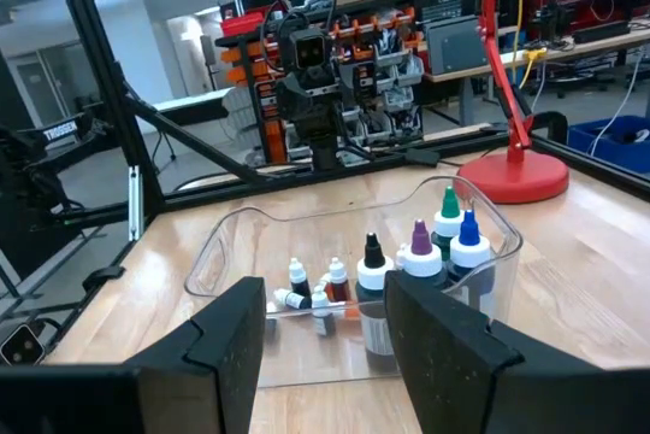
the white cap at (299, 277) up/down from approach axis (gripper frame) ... 13.6 cm down
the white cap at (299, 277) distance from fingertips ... 28.2 cm
